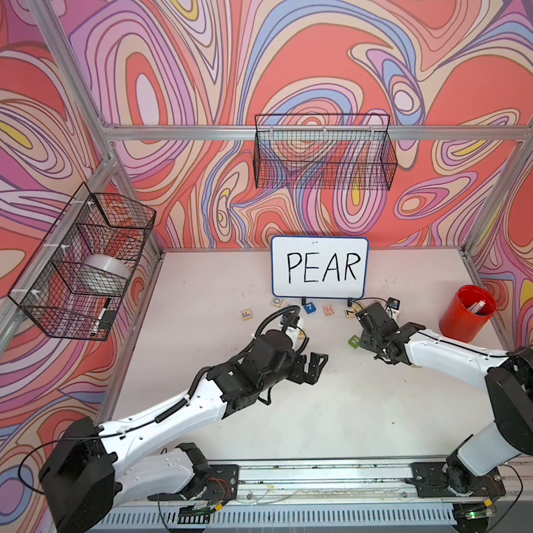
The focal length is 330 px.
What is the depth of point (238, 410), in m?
0.572
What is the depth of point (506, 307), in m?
1.055
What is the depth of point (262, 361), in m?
0.586
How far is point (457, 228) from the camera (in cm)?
120.8
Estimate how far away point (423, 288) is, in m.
1.116
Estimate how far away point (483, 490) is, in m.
0.731
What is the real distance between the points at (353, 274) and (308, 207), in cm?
29.4
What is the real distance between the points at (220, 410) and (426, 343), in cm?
38.4
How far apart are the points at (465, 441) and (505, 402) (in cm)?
26.0
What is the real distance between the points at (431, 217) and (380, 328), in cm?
63.3
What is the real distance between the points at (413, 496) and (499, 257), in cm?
77.7
